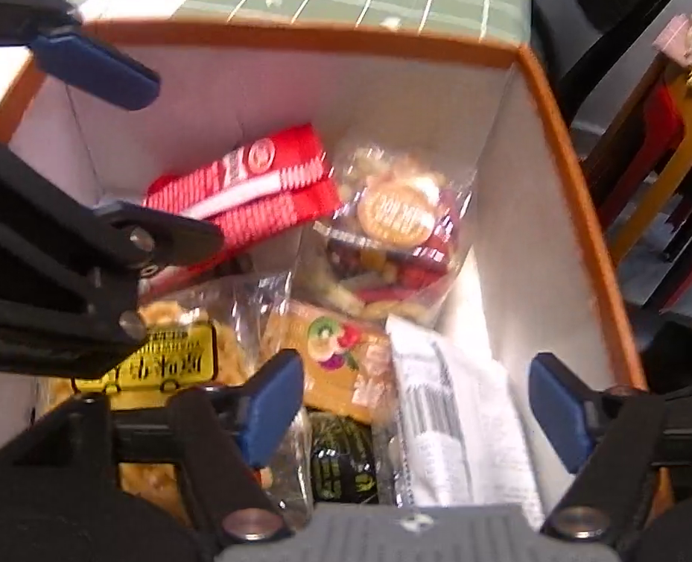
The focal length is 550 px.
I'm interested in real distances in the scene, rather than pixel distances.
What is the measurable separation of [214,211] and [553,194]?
137 millimetres

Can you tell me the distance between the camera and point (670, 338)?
64.6 centimetres

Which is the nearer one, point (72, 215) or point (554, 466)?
point (72, 215)

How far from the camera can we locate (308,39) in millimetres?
216

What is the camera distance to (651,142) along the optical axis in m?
0.834

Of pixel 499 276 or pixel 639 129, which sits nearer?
pixel 499 276

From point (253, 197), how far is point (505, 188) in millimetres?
111

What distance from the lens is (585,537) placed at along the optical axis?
5.4 cm

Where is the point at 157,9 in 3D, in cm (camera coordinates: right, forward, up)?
(-16.1, 40.0, 21.6)

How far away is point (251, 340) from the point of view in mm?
214

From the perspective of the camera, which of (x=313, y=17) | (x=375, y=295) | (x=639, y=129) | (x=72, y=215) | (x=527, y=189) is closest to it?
(x=72, y=215)

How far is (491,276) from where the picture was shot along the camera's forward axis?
0.261 meters

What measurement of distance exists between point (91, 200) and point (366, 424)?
7.40 inches

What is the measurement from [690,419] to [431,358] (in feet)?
0.447

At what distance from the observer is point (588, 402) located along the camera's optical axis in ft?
0.314

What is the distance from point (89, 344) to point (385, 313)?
0.146 m

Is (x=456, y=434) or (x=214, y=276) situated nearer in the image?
(x=456, y=434)

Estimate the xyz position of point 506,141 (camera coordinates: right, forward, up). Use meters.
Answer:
(0.071, 0.237, 0.062)

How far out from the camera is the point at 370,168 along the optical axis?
0.793ft

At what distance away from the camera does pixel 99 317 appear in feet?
0.372

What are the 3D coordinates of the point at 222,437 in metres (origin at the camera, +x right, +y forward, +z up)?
(-0.019, 0.083, -0.024)

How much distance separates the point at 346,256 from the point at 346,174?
0.036m

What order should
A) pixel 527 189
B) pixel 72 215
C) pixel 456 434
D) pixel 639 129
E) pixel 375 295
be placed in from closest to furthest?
pixel 72 215 < pixel 456 434 < pixel 527 189 < pixel 375 295 < pixel 639 129
